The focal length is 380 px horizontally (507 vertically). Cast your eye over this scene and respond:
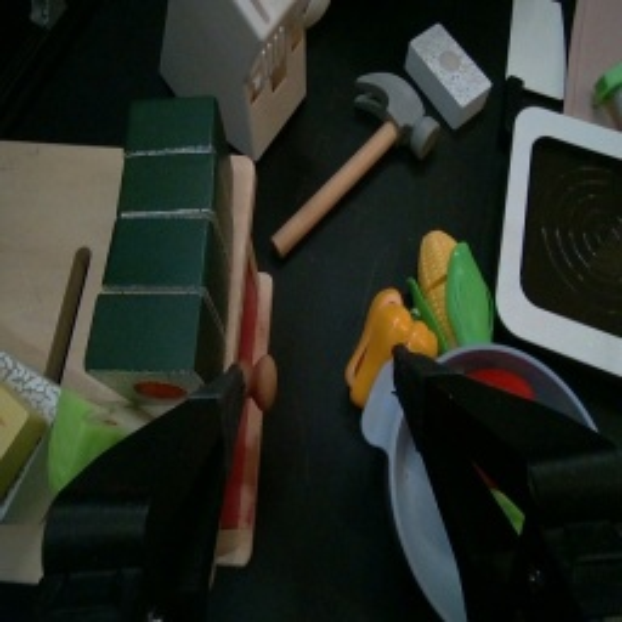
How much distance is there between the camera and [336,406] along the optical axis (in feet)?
0.834

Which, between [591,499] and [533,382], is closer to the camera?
[591,499]

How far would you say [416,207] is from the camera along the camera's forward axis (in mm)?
299

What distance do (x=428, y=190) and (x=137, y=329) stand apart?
24.0 cm

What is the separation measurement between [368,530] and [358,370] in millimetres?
74

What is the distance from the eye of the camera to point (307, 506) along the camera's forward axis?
237 mm

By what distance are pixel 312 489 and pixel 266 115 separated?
0.657 ft

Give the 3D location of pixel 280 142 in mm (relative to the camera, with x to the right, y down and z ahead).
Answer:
(-26, -106, 314)

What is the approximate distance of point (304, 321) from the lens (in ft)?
0.888

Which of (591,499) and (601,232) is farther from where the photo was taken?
(601,232)

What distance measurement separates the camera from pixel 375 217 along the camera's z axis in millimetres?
295

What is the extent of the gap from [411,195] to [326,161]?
0.234 ft

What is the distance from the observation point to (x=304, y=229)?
0.910 ft

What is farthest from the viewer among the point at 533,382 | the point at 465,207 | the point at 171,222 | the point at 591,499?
the point at 465,207

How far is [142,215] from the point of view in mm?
155

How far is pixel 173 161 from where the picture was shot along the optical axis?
16.1 centimetres

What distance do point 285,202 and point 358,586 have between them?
0.679 feet

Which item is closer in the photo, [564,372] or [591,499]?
[591,499]

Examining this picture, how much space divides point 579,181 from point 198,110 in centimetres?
27.1

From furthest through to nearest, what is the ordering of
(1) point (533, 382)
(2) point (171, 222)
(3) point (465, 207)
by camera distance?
(3) point (465, 207), (1) point (533, 382), (2) point (171, 222)

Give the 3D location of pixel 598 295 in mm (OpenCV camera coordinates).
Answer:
(191, -9, 251)

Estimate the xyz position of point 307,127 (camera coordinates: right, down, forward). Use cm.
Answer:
(-0.4, -11.7, 31.9)

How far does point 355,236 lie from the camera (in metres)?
0.290
